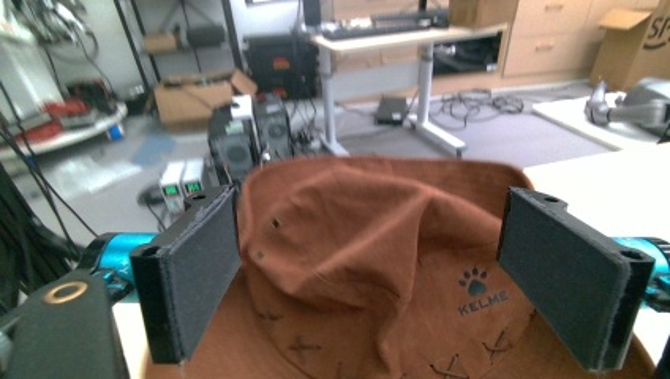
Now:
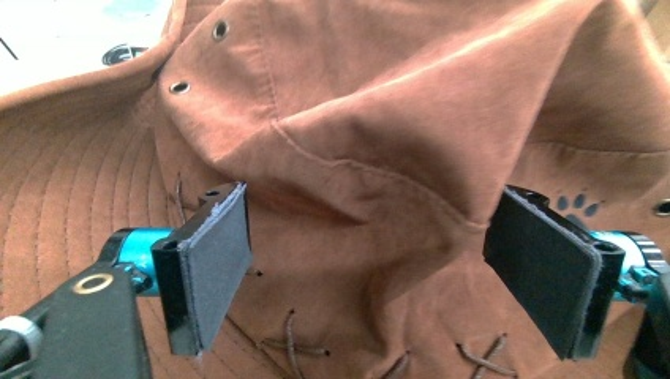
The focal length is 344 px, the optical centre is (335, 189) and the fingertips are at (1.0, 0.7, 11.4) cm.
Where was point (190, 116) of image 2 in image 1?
[271, 271]
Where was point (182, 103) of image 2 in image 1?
[264, 264]
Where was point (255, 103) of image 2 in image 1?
[299, 256]
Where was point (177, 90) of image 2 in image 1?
[260, 258]
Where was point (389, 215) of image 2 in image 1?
[373, 302]
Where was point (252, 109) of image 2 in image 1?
[299, 260]
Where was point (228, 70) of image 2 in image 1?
[282, 242]
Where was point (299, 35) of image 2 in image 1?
[314, 220]
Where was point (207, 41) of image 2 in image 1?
[269, 229]
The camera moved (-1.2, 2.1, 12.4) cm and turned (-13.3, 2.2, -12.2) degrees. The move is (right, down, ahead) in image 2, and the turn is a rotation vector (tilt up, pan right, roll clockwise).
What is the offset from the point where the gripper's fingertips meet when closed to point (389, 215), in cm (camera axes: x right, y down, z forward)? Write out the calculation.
Match in image 1: (373, 302)
Lens distortion: small
With the camera's turn undone = (373, 302) rotated by (13.3, -2.2, 12.2) degrees = (343, 223)
Parallax in x = 343 - 389 = -46 px
Pixels from centre = 343 - 335 = 8 px
Depth = (focal length * move right - pixels from centre * move ahead) / parallax = (344 * (-1.2) - 8 * 12.4) / (-46) = (-412.8 - 99.2) / (-46) = -512 / (-46) = 11.1 cm
Right of the camera = (x - centre x) * depth / focal length = (389 - 335) * 11.1 / 344 = 1.7 cm
Down from the camera = (y - centre y) * depth / focal length = (215 - 189) * 11.1 / 344 = 0.8 cm
From the fingertips = (right, down, depth) - fingertips = (1.7, 0.8, 11.1) - (1.0, 0.7, 11.4) = (0.7, 0.1, -0.3) cm
Between the fingers? yes
